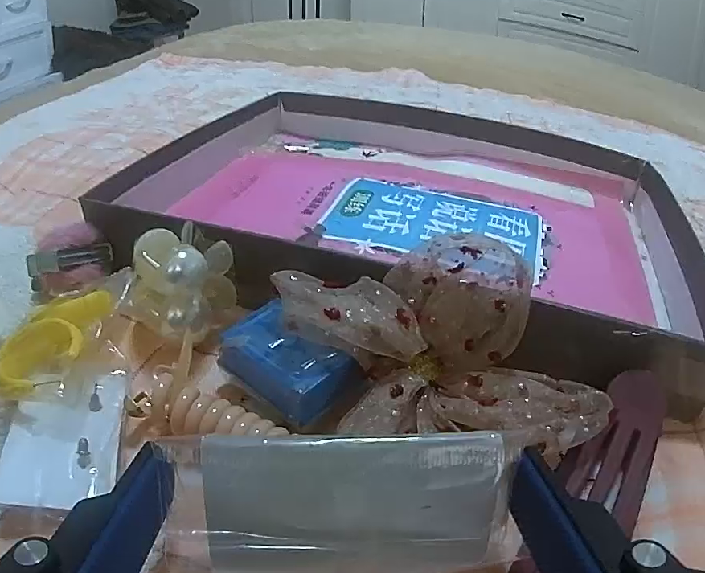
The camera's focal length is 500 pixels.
Determine the distance from the sheer spotted bow seen at <426, 342> to the spot at pixel <584, 454>. Give it in cm. Tell me briefly. The distance is about 6.5 centimetres.
Checking: how far is the spot at pixel <405, 124> from my camera right now, in cm? Tell me briefly. 37.2 centimetres from the camera.
In this picture, how far from the camera is the dark red hair clip seen at <619, 447>, in cm? Tell me briefly. 14.0 centimetres from the camera.
Compute the depth of the blue block seen at <289, 366> in camera coordinates. Give it in cm. Tell me briefly. About 15.0 centimetres from the camera.
Tell me if the sheer spotted bow seen at <426, 342> is farther away than the shallow brown box seen at <691, 294>. True or false? False.
I'm trying to tell which is farther from the camera, the spot at pixel <204, 6> or the pearl-centred flower clip seen at <181, 286>. Tell me briefly. That would be the spot at pixel <204, 6>.
dist the blue block seen at <289, 366> to the spot at pixel <405, 124>, in cm? Tell me briefly. The distance is about 27.6 centimetres.
Which object has the greater depth, the spot at pixel <23, 407> or the spot at pixel <26, 483>? Tell me briefly. The farther one is the spot at pixel <23, 407>.
